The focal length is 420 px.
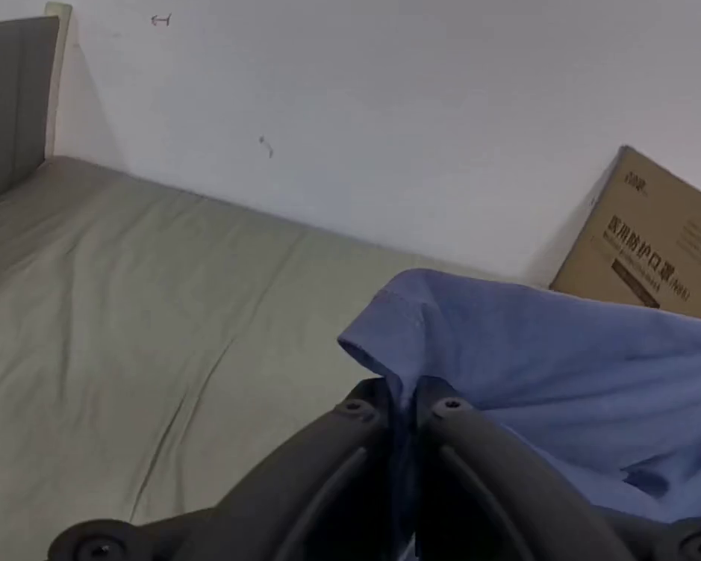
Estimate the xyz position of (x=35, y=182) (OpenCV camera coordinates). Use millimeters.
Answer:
(-748, -191, 814)

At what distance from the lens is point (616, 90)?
907mm

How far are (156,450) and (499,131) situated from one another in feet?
3.230

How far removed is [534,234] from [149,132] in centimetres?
108.4

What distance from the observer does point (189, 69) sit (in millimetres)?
867

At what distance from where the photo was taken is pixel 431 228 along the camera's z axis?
1122 mm

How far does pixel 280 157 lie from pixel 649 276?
952 mm

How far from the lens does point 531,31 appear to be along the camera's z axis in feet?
2.715

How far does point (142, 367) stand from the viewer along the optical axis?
0.571 metres

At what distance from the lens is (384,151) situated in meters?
0.997

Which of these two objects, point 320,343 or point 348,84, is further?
point 348,84

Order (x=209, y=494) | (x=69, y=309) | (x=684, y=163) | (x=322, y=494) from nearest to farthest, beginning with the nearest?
(x=322, y=494), (x=209, y=494), (x=69, y=309), (x=684, y=163)

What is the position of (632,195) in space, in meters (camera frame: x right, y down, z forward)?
(0.754, -0.206, 0.953)

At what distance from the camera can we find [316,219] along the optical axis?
1.093 metres

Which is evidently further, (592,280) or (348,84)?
(592,280)

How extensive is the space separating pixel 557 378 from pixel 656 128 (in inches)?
49.40

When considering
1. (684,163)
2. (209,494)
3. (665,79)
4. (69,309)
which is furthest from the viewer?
(684,163)

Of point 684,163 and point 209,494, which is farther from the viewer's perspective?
point 684,163

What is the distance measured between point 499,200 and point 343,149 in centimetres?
44.5

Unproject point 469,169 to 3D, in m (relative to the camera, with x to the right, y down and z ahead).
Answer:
(0.306, -0.282, 1.031)

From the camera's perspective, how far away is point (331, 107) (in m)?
0.931

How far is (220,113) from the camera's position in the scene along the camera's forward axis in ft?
3.047

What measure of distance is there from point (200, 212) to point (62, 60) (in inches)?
21.39
